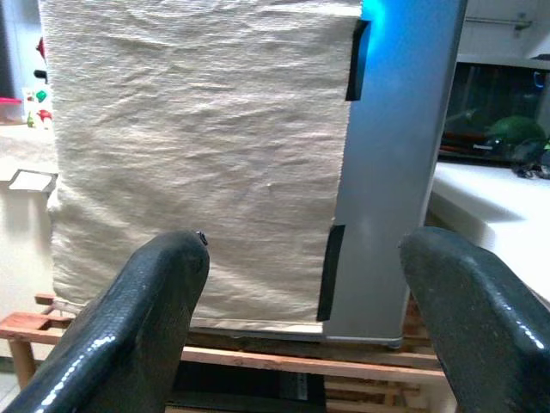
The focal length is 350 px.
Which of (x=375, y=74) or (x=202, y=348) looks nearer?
(x=375, y=74)

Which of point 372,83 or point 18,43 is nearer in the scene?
point 372,83

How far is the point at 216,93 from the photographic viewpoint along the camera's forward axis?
1.143ft

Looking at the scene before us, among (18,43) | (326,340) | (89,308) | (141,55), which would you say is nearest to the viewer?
(89,308)

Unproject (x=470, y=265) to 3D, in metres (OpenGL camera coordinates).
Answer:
(0.039, -0.012, -0.071)

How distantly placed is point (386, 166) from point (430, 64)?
10.8 centimetres

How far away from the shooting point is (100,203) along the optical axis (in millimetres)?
393

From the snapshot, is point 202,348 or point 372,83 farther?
point 202,348

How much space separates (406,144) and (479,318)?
0.327 metres

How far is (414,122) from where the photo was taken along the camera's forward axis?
0.361 metres

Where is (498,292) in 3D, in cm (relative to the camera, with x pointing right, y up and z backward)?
(4.0, -1.6, -6.4)

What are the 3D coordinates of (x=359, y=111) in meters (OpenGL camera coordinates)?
(0.081, 0.097, -0.353)

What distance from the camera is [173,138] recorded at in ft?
1.196

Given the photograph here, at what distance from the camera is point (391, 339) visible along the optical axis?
43.7 centimetres

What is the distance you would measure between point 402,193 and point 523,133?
2.872 feet

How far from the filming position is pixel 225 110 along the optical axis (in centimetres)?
35.3

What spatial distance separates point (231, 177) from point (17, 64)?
3.423 feet

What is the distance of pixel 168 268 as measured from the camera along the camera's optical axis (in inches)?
2.83

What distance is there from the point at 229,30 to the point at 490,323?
0.339 meters

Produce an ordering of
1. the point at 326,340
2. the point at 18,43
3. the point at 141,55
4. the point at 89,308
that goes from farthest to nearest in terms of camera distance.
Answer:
the point at 18,43 → the point at 326,340 → the point at 141,55 → the point at 89,308

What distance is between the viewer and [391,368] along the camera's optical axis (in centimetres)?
42.9

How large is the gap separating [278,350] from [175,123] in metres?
0.304

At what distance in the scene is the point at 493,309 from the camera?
63mm
